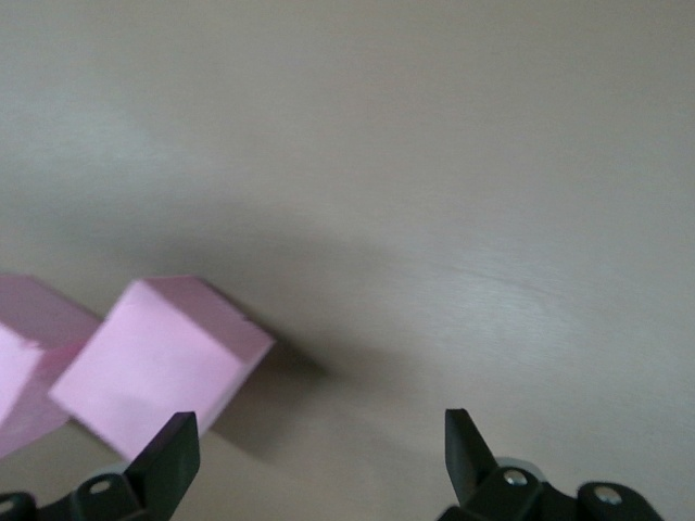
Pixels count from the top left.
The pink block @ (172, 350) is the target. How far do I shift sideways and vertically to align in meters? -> 0.064m to the left, 0.021m up
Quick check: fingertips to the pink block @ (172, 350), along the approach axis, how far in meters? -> 0.015m
